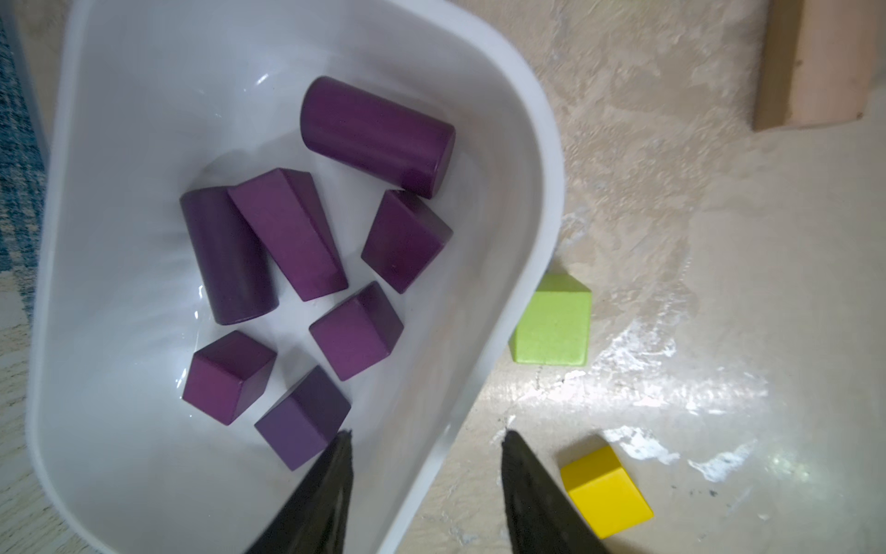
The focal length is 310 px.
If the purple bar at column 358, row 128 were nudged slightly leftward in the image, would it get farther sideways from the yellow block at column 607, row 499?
Yes.
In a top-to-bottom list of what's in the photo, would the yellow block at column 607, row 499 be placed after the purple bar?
Yes.
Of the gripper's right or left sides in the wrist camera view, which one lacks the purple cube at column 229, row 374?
Right.
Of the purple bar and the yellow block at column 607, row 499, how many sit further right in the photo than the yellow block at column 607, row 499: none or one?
None.
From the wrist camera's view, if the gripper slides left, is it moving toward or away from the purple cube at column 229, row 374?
Toward.
